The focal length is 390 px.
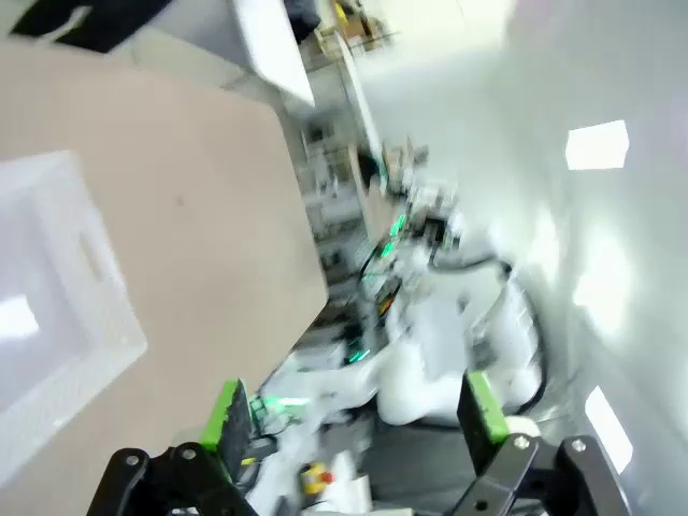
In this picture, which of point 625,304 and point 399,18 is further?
point 399,18

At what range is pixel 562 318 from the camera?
380.9 cm

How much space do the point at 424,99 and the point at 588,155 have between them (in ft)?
6.446

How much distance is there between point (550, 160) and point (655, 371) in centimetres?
223.1

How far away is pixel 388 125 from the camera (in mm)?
4253

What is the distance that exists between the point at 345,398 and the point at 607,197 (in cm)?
276.7

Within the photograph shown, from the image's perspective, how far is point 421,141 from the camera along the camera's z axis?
166.97 inches

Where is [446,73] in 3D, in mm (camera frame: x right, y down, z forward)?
(1128, -2071, 3806)

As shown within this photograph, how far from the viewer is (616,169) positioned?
2332mm

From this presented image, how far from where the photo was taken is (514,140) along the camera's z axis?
12.997 ft

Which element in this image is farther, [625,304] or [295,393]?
[625,304]

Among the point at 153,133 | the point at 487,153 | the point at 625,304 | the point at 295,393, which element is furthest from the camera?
the point at 487,153

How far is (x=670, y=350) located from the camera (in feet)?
6.344

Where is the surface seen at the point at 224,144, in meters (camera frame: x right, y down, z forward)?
(-0.237, -0.237, 0.729)

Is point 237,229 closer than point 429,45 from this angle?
Yes

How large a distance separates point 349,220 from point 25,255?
276.1 centimetres

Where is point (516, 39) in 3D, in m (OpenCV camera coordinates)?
(1.768, -2.288, 3.240)

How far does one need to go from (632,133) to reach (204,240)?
8.926ft

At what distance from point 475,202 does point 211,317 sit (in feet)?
13.613

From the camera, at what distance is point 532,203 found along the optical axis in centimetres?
408.7

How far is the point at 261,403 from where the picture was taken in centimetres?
91.5

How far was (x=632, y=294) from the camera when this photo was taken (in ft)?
7.894

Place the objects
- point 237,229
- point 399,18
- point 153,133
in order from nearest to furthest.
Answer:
point 153,133 < point 237,229 < point 399,18
